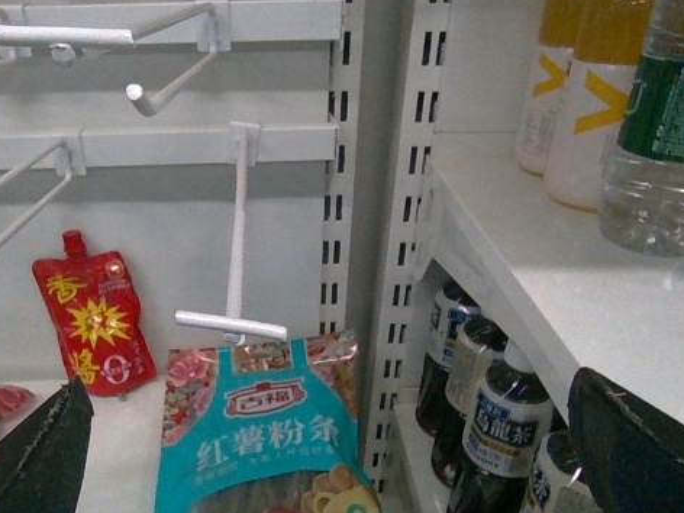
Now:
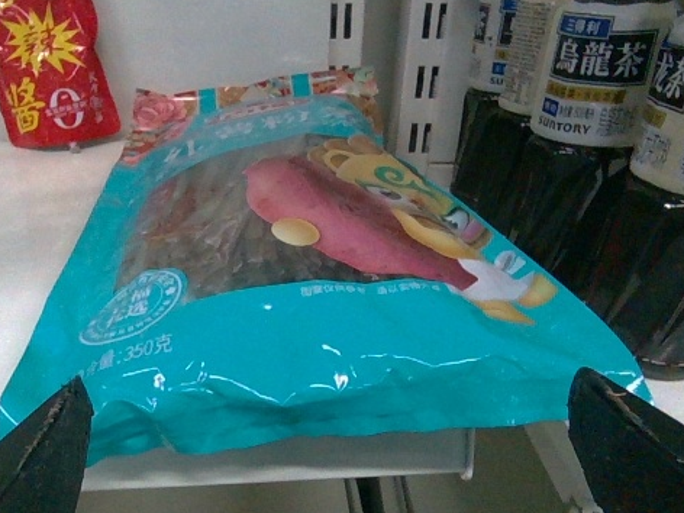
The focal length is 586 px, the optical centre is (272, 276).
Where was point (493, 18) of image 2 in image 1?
[443, 319]
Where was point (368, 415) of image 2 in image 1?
out of view
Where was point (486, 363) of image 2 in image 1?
out of view
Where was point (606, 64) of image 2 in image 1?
[506, 434]
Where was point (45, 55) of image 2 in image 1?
[100, 333]
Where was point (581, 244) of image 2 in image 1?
out of view
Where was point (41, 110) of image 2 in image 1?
[96, 371]
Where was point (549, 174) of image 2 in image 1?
[473, 483]
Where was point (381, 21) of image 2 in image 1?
[361, 287]
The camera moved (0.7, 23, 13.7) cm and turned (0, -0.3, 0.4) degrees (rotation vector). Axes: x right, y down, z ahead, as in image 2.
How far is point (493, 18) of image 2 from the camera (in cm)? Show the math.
Match in image 1: (443, 319)
Lens distortion: small
Corrected for the turn = (443, 319) rotated by (0, 0.3, -0.4) degrees = (447, 318)
Parallax in y = 318 - 18 = 300 px
Pixels from centre = 318 - 276 = 42 px
Depth = (focal length * move down - pixels from centre * move ahead) / parallax = (586 * 23 - 42 * 13.7) / 300 = (13478 - 575.4) / 300 = 12902.6 / 300 = 43.0 cm
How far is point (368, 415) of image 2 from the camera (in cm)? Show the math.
Match in image 1: out of view, so can't triangulate
Depth by eye ~ 18.1 cm
